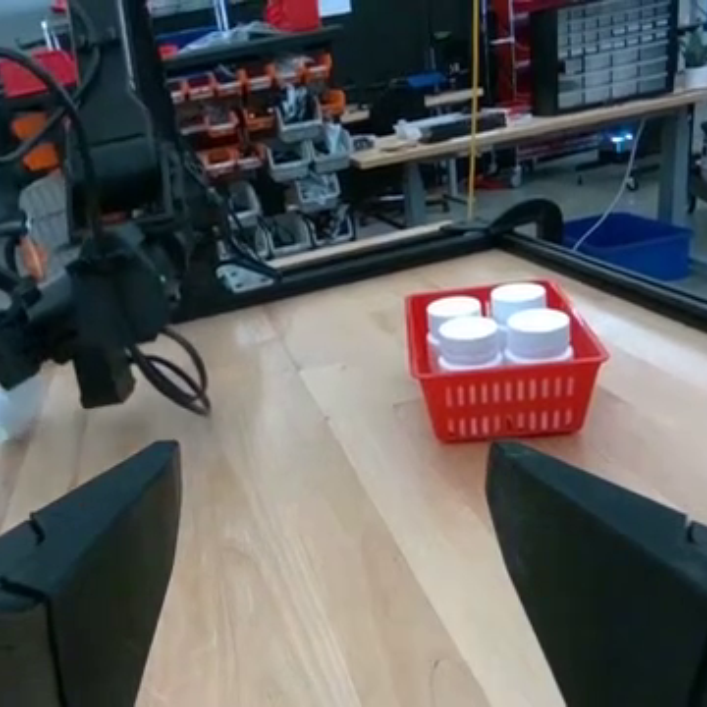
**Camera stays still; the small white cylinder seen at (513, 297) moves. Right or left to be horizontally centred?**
left

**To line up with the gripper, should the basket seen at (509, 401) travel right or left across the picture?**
left

